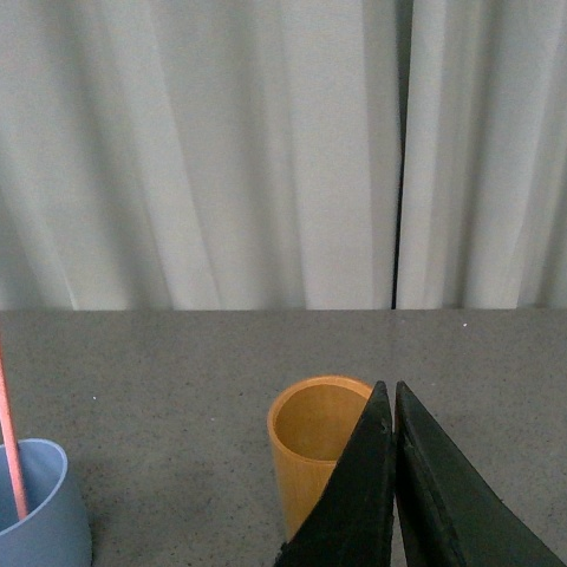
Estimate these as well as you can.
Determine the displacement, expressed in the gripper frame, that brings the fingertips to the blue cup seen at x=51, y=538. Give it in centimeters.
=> 18.9 left, 21.1 down, 9.8 forward
